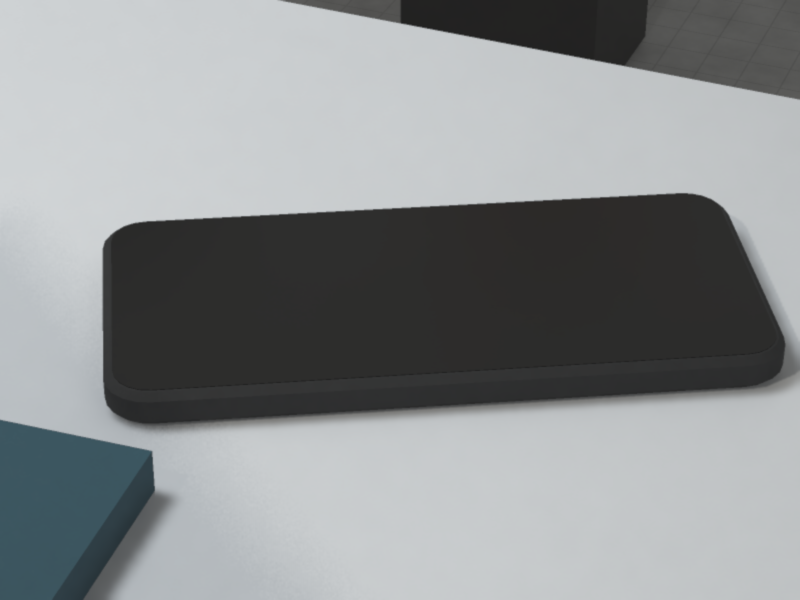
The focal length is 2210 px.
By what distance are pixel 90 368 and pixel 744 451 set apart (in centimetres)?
13.8

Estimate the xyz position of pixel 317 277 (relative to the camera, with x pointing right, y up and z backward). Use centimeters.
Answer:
(-1.8, 0.5, -48.4)

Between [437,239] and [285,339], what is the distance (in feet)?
0.17

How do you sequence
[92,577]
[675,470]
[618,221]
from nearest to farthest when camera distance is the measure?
[92,577], [675,470], [618,221]

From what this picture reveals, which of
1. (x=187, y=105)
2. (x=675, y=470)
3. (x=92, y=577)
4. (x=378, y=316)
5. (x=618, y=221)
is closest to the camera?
(x=92, y=577)

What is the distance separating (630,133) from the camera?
21.86 inches

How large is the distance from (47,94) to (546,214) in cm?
14.4

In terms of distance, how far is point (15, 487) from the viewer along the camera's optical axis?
420mm

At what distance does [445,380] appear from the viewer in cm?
45.4

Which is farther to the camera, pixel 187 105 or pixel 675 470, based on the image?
pixel 187 105

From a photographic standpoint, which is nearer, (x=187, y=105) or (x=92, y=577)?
(x=92, y=577)

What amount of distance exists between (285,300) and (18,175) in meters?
0.10

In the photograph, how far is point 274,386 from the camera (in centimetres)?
45.1

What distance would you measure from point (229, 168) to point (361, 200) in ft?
0.12

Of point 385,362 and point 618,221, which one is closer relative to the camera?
point 385,362

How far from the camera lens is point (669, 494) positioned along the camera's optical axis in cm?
43.5

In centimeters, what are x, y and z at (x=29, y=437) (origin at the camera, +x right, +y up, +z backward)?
(-7.3, -2.7, -43.3)

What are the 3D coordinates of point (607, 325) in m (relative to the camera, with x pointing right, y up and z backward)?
(0.044, -0.005, -0.469)

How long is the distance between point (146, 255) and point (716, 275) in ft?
0.41

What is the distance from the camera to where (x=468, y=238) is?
498 millimetres

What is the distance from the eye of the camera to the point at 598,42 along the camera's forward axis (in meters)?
2.10

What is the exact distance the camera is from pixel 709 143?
0.55 meters

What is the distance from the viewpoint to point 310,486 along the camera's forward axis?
0.44 meters
